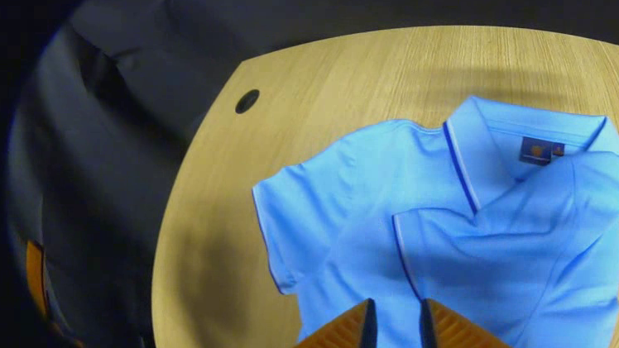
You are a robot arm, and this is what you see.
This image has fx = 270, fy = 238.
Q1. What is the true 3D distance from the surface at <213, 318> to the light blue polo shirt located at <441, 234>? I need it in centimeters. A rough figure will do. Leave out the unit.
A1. 33

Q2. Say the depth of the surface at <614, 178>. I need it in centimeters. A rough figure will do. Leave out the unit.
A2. 10

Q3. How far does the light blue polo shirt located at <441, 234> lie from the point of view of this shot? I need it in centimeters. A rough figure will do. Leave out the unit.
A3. 19

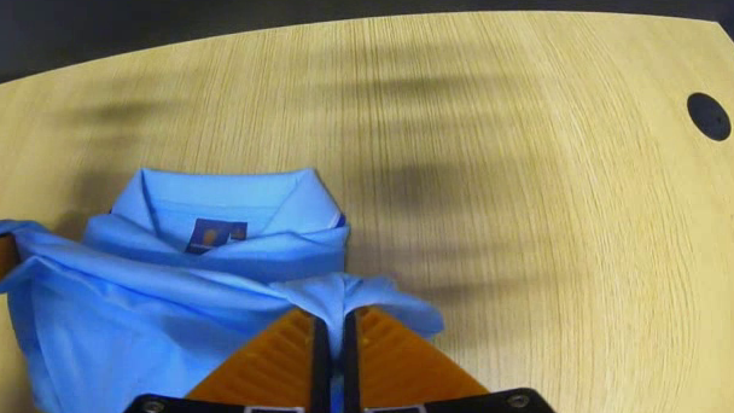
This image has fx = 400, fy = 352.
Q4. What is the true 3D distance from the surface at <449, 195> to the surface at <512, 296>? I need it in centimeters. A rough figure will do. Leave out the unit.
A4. 8

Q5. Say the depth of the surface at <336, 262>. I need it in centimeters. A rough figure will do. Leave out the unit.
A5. 23

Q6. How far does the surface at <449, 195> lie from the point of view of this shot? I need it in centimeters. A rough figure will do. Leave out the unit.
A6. 25

